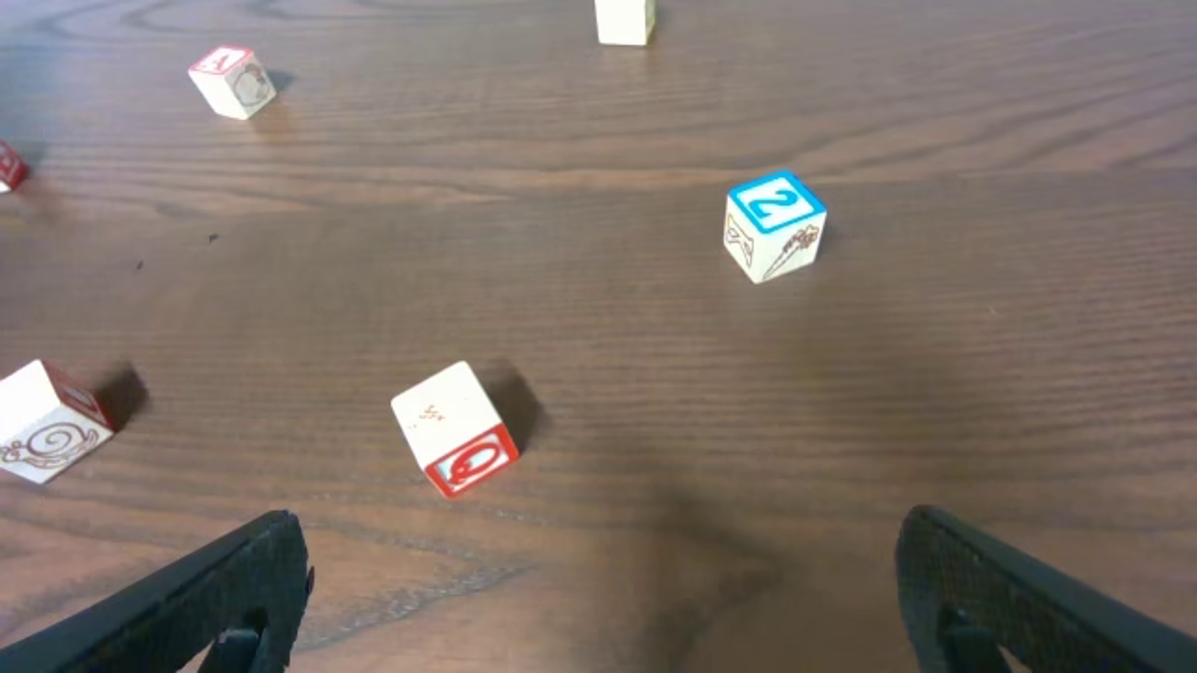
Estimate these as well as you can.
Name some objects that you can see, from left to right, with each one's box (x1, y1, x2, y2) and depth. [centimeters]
1. white cube block: [0, 361, 112, 484], 22.5 cm
2. white cube block: [189, 45, 277, 120], 36.6 cm
3. white cube block: [391, 361, 518, 497], 20.6 cm
4. white cube block: [724, 170, 827, 284], 23.6 cm

